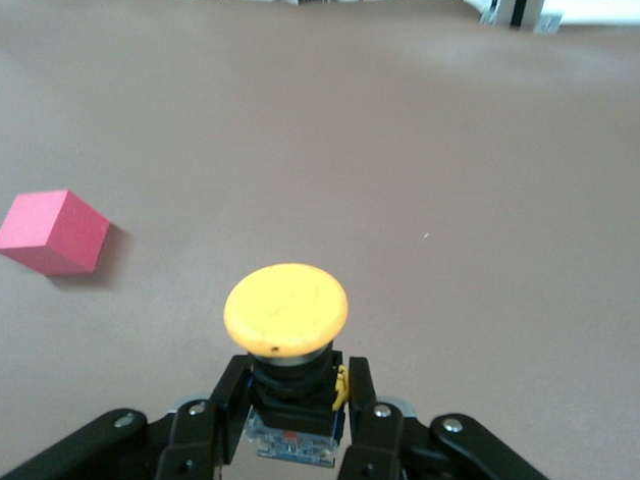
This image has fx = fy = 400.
Operator: Which of the two, the button at (287, 310) or the point at (620, 440), is further from the camera?
Robot: The point at (620, 440)
Operator: What is the depth value of the point at (228, 327), in centimeters? No need to be exact.
Robot: 12 cm
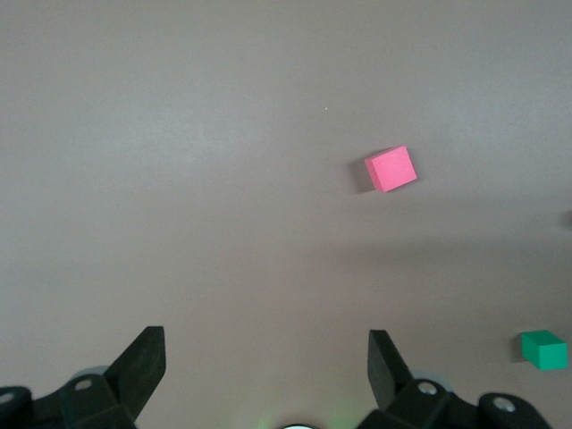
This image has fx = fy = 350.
Operator: What is the depth value of the point at (554, 283), in centimeters? No need to be exact.
Robot: 66 cm
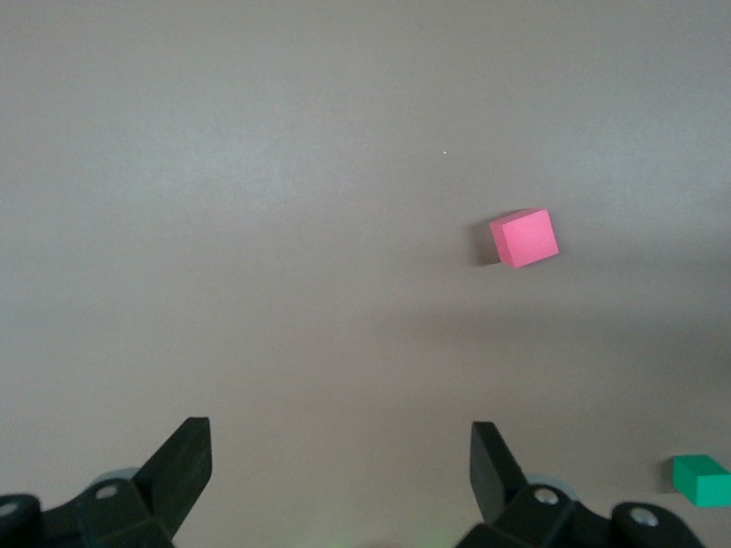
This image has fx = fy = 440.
Operator: What is the depth value of the green cube at (703, 480), in centimeters? No need to be exact.
Robot: 62 cm
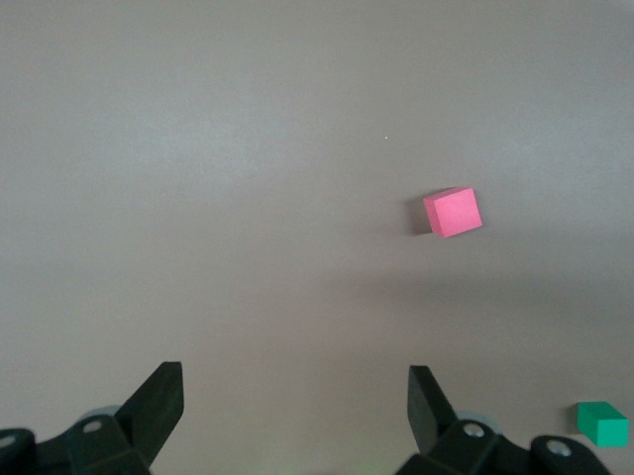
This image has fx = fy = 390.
Operator: What is the depth value of the point at (305, 336), in centimeters? No need to be exact.
Robot: 66 cm
